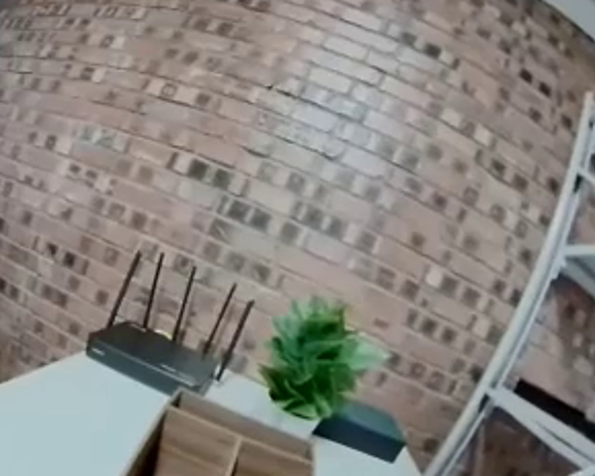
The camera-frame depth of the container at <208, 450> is 0.287 metres.
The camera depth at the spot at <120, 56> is 0.841 metres.
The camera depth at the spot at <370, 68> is 0.835 metres.
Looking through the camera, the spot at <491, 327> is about 0.747 metres away.
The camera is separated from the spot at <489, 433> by 0.700 metres.
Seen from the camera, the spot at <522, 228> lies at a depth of 0.781 metres.
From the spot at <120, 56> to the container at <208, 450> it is 1.065 metres.
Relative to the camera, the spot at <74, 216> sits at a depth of 0.781 metres.
